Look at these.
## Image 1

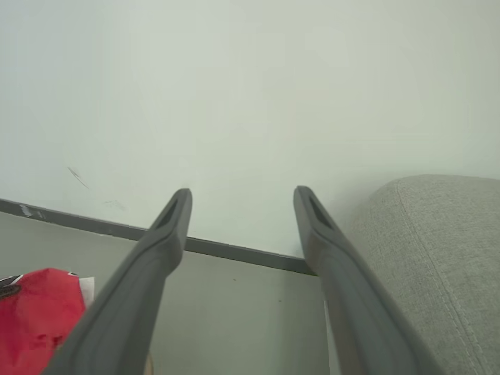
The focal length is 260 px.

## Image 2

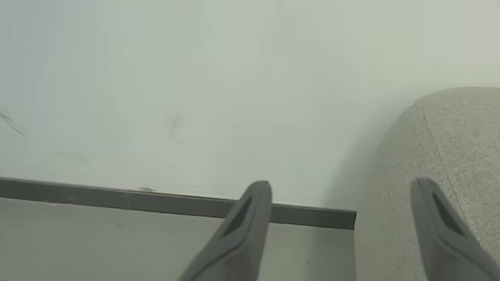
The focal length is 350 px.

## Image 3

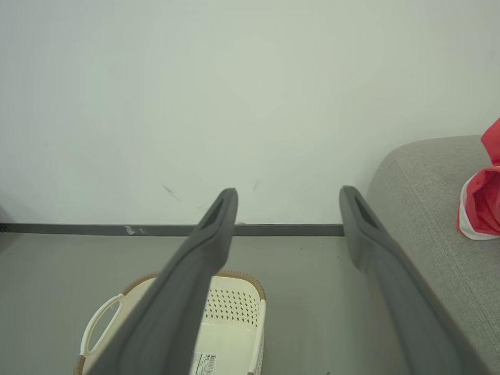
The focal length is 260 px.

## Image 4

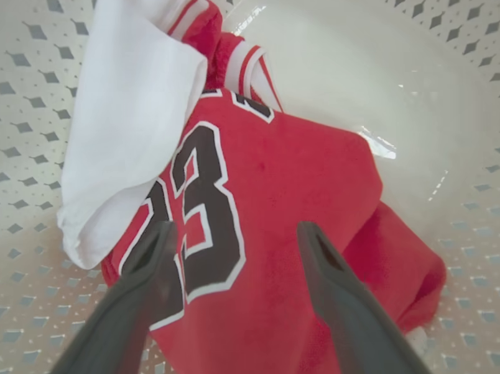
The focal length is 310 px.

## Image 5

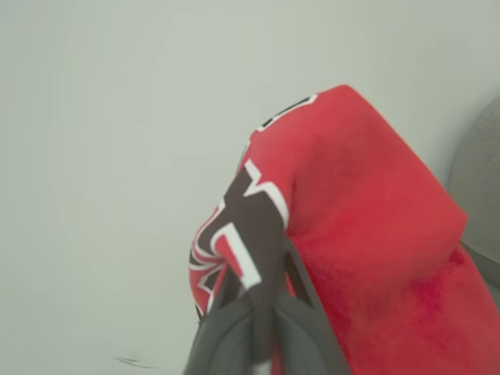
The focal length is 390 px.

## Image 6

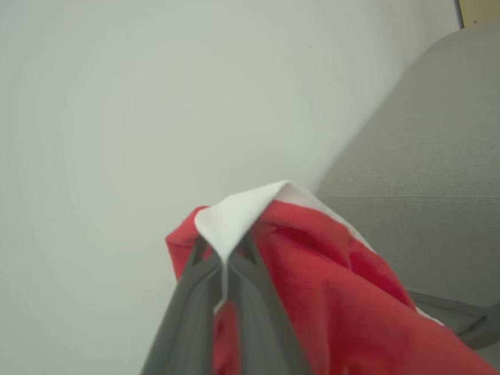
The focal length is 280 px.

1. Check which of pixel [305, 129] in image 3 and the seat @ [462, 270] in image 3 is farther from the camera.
pixel [305, 129] in image 3
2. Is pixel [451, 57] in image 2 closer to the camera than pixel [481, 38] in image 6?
yes
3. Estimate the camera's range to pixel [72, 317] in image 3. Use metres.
0.682
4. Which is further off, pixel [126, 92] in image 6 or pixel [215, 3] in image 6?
pixel [215, 3] in image 6
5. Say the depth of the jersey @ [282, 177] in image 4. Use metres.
0.137
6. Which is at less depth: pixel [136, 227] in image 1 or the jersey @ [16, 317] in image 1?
jersey @ [16, 317] in image 1
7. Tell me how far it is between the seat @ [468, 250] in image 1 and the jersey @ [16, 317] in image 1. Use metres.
0.435
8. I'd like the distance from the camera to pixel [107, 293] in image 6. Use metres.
0.412
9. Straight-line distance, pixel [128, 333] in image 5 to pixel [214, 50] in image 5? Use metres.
0.354
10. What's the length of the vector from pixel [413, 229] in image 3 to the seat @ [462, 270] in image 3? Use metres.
0.094
